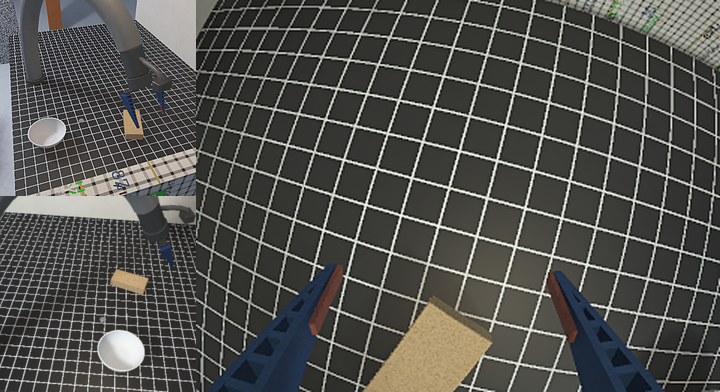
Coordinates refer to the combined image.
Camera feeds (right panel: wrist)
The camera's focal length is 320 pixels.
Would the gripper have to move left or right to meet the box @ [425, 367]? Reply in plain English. Looks like left.
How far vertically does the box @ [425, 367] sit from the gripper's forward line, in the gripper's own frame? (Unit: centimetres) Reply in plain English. Approximately 13.6 cm down.
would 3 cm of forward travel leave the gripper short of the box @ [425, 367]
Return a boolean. True
